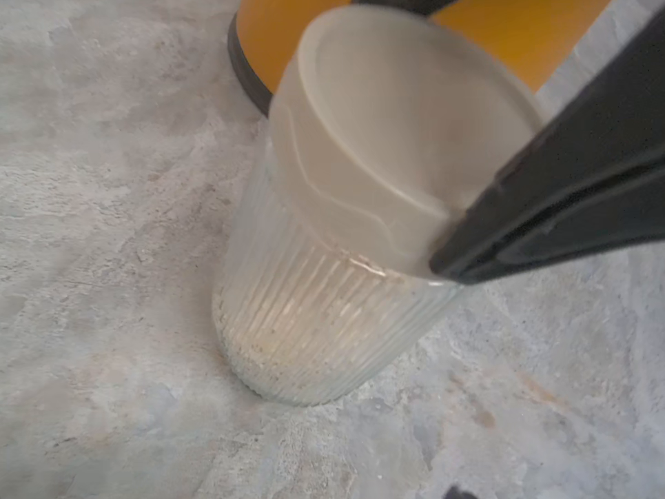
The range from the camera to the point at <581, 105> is 8 centimetres.
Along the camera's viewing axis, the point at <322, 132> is 12 centimetres out.
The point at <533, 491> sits 24 centimetres from the camera.
